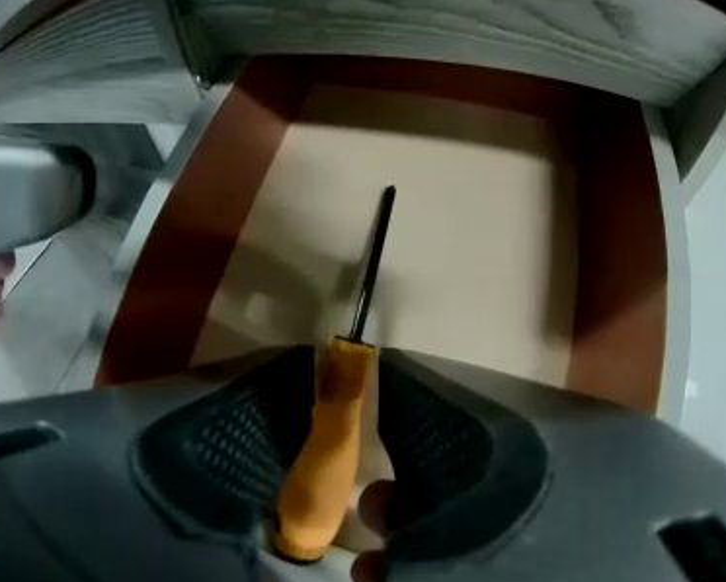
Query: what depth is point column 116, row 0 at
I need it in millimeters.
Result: Depth: 57 mm.
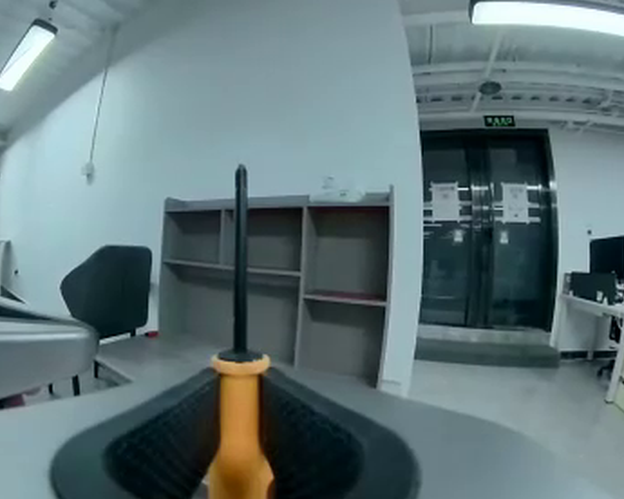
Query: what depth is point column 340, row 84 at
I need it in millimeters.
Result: Depth: 940 mm.
